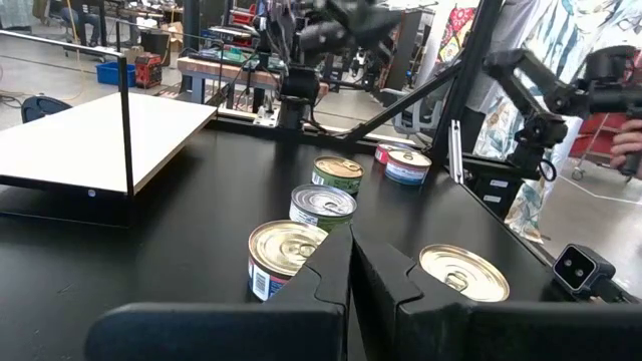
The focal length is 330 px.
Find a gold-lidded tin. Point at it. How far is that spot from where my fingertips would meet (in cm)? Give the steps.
Where the fingertips would meet: at (353, 240), depth ≈ 11.0 cm
Gold-lidded tin: at (286, 253), depth ≈ 28.3 cm
Ahead = object depth - fingertip depth = 28.3 - 11.0 = 17.3 cm
Right of the fingertips ≈ -4.2 cm
Down from the fingertips ≈ 4.1 cm
Total distance = sqrt(ahead^2 + right^2 + down^2) = sqrt(17.3^2 + (-4.2)^2 + 4.1^2) = 18.3 cm
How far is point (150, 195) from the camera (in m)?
0.42
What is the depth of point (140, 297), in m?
0.27
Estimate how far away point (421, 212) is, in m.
0.52
